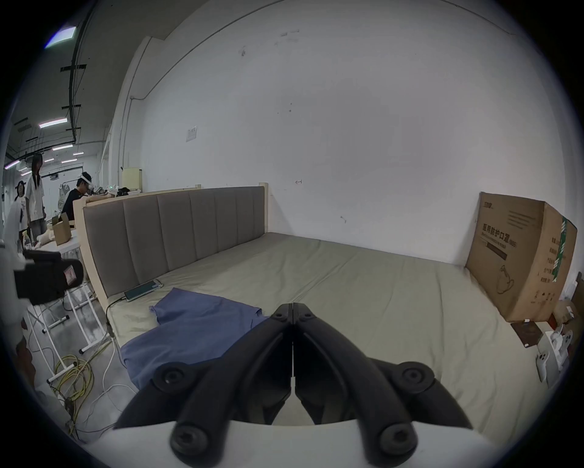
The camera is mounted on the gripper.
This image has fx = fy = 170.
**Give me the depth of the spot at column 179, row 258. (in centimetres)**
69.5 cm

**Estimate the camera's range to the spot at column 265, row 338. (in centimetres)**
7.1 cm

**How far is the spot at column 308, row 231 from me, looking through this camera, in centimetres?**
123.1 cm

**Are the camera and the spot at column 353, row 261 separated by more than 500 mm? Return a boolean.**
true

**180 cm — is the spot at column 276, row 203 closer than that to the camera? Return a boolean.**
true

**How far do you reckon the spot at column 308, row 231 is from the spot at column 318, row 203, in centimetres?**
21.4 cm

